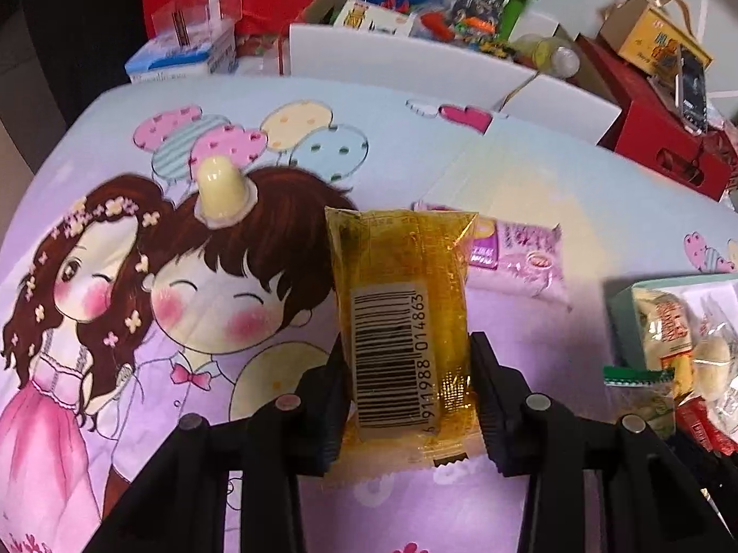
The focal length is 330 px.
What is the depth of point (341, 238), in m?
0.125
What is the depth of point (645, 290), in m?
0.208
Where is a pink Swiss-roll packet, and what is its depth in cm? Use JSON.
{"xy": [513, 257], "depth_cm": 18.8}
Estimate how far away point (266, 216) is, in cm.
20.6
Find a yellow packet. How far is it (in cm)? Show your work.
Location: (399, 264)
Opposite edges: (342, 342), (468, 342)
Apparent size = 468 − 342 = 126 px
Actual size ≈ 4.0 cm
Depth = focal length × actual size ÷ apparent size = 330 × 4.0 ÷ 126 = 10.5 cm
